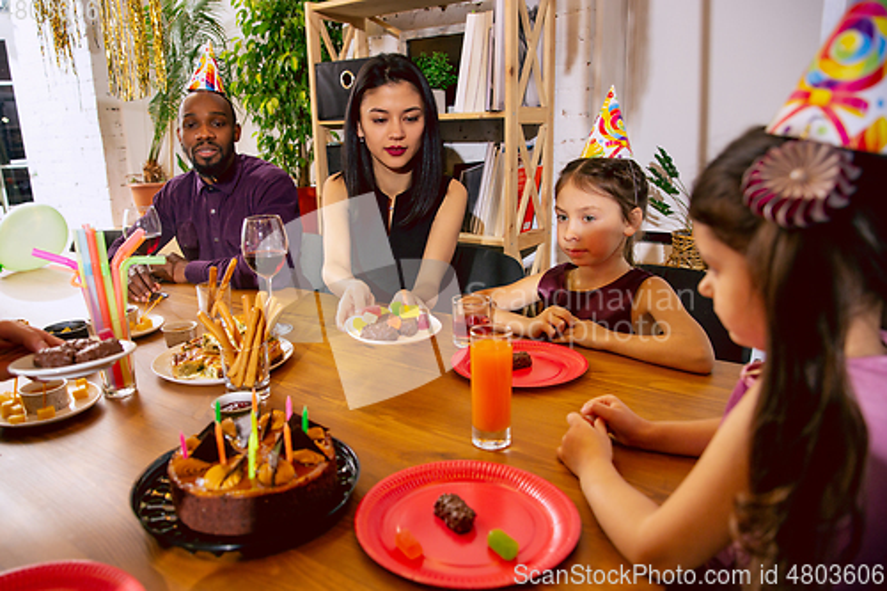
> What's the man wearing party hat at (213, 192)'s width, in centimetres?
roughly 41.7 cm
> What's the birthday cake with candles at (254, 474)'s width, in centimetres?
roughly 16.3 cm
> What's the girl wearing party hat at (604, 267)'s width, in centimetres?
roughly 35.5 cm
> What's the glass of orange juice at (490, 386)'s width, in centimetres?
roughly 4.4 cm
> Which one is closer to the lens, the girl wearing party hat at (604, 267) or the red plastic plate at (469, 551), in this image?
the red plastic plate
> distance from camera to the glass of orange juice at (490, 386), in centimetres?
roughly 79.3 cm
